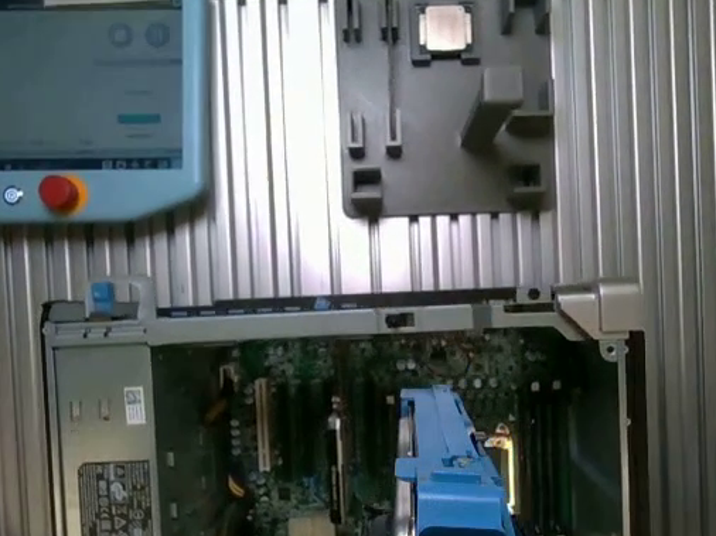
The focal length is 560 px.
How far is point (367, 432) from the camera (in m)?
0.531
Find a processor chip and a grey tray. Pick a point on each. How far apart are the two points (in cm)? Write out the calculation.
Processor chip: pixel (440, 30), depth ≈ 52.1 cm
Grey tray: pixel (426, 161), depth ≈ 54.0 cm
Difference in the image plane ≈ 12.0 cm
Depth difference = 54.0 - 52.1 = 1.9 cm
Distance = √(difference in the image plane² + depth difference²) = √(12.0² + 1.9²) = 12.1 cm
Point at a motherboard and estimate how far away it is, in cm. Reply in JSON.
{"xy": [296, 429], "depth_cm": 53.1}
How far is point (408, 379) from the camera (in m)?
0.530
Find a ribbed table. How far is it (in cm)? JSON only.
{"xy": [709, 147], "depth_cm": 54.9}
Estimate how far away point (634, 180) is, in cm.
55.1
